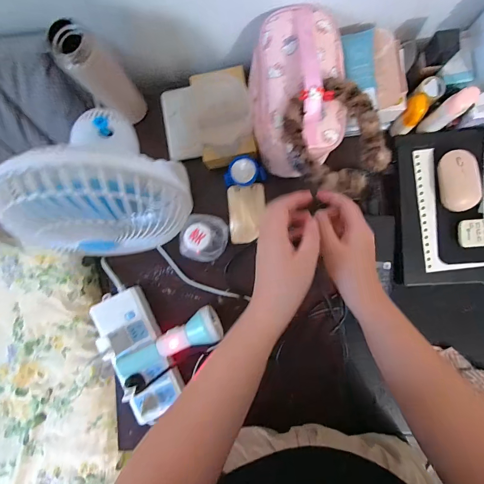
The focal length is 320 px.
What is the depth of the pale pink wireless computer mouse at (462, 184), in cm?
53.8
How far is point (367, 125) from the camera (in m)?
0.451
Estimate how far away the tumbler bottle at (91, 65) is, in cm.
50.6
